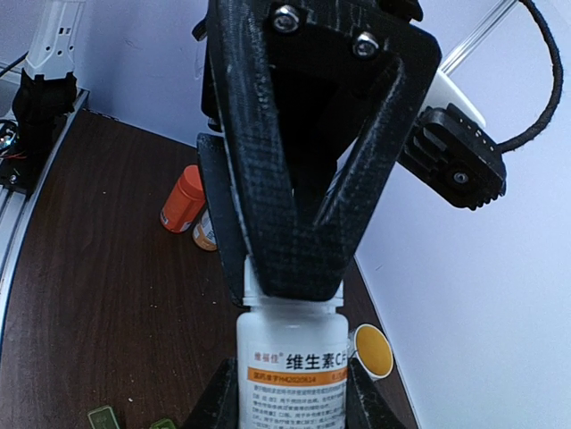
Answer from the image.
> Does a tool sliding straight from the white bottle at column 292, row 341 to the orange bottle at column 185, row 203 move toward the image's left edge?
Yes
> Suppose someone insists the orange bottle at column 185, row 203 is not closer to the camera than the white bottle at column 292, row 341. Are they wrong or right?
Right
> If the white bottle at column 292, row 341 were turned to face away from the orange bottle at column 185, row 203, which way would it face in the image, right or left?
Right
